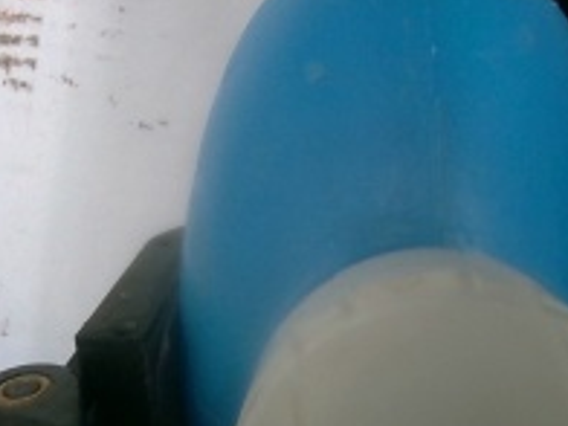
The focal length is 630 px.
depth to the pale cap at [456, 421]: 2.0 inches
camera proximity the spot at [363, 294] vs the spot at [166, 415]: The spot at [363, 294]
estimated depth of the spot at [18, 340]: 14.2 inches
camera depth of the spot at [204, 33]: 12.6 inches
range to the spot at [531, 157]: 2.8 inches
